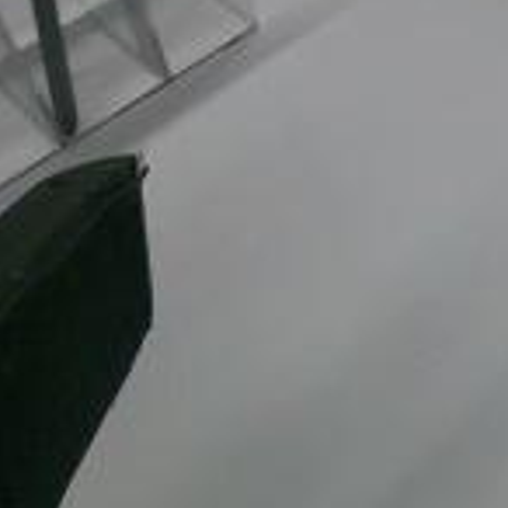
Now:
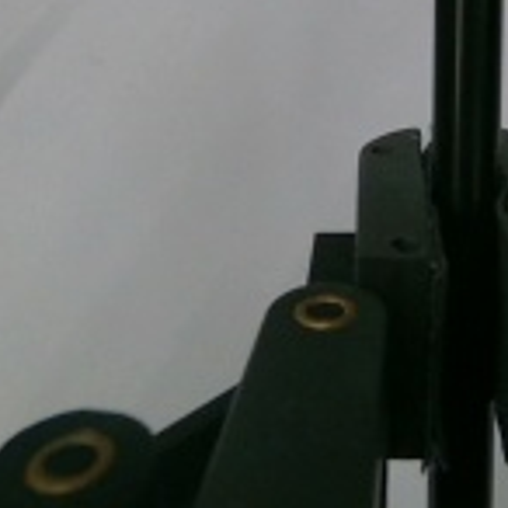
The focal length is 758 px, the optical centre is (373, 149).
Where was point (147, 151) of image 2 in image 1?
[439, 95]
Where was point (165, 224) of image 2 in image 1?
[451, 146]
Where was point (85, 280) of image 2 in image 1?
[377, 167]
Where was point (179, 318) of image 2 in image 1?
[458, 212]
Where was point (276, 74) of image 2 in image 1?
out of view
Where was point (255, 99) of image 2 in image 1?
out of view
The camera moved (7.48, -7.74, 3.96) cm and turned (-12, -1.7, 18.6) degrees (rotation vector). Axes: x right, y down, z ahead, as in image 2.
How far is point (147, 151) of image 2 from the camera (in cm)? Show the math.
In image 1: (439, 95)
Lens distortion: small
Corrected for the turn = (439, 95) rotated by (12, 1.7, -18.6) degrees = (417, -90)
Disparity in x = 417 - 147 = 270 px
Pixels from centre = 417 - 373 = 44 px
Depth = (focal length * move right - pixels from centre * move ahead) / disparity = (758 * 7.48 - 44 * 3.96) / 270 = (5669.84 - 174.24) / 270 = 5495.6 / 270 = 20.4 cm
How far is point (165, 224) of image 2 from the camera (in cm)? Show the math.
In image 1: (451, 146)
Lens distortion: small
Corrected for the turn = (451, 146) rotated by (12, 1.7, -18.6) degrees = (445, -42)
Disparity in x = 445 - 165 = 280 px
Pixels from centre = 445 - 373 = 72 px
Depth = (focal length * move right - pixels from centre * move ahead) / disparity = (758 * 7.48 - 72 * 3.96) / 280 = (5669.84 - 285.12) / 280 = 5384.72 / 280 = 19.2 cm
